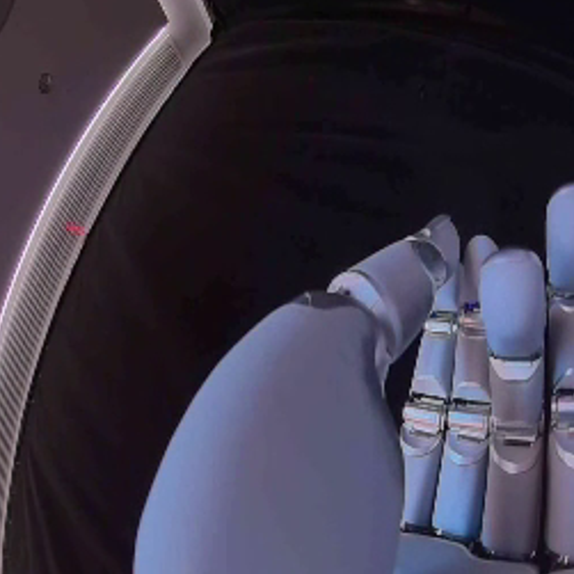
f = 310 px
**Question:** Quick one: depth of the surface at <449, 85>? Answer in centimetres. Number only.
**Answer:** 82.1

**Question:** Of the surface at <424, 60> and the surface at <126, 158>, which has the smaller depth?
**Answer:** surface at <424, 60>

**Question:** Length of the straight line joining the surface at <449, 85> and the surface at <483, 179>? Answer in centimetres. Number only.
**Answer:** 33.6

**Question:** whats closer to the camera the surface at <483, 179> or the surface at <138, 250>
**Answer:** surface at <483, 179>

